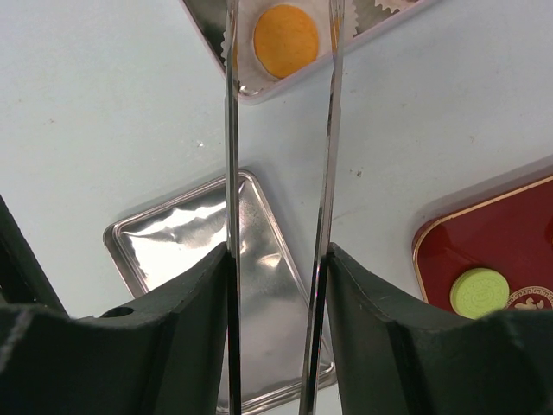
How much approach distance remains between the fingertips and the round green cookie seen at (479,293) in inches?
1.3 in
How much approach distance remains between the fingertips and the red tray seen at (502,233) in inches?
2.7 in
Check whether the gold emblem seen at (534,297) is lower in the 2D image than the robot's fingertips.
Yes
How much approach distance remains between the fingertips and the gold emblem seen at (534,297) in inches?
1.5 in
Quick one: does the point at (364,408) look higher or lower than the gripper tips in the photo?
Lower
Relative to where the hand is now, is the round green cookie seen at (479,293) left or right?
Right
